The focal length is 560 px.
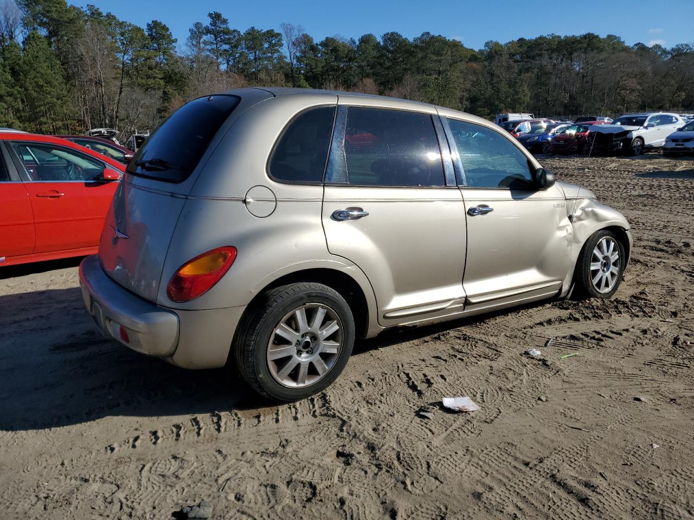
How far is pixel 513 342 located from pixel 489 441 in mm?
1509

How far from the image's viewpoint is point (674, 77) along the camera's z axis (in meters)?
69.7

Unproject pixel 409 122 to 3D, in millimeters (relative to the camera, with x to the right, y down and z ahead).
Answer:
(441, -969, 3965)

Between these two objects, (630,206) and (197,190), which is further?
(630,206)

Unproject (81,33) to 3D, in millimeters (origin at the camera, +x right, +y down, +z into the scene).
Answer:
(-31021, -26458, 65750)

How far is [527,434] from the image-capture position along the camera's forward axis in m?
3.12

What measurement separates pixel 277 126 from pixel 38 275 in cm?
444

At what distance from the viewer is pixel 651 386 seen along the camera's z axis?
366 cm

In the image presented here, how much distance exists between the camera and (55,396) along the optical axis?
356 centimetres

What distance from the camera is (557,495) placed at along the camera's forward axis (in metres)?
2.61

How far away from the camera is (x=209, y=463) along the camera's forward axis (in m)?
2.88

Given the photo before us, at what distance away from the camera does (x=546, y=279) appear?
471 cm

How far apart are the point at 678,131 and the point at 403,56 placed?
54548mm

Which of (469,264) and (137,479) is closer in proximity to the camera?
(137,479)

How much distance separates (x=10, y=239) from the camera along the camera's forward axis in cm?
592

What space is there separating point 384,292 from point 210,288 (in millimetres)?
1197

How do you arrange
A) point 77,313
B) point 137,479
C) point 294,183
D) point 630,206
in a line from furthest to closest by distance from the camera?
point 630,206 > point 77,313 > point 294,183 > point 137,479

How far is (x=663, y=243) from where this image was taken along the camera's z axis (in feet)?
25.7

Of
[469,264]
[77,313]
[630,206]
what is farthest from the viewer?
[630,206]

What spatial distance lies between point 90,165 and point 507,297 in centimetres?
503

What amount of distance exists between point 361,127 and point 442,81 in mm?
60120

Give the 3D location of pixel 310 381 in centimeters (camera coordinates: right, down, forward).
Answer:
(-22, 74, 345)
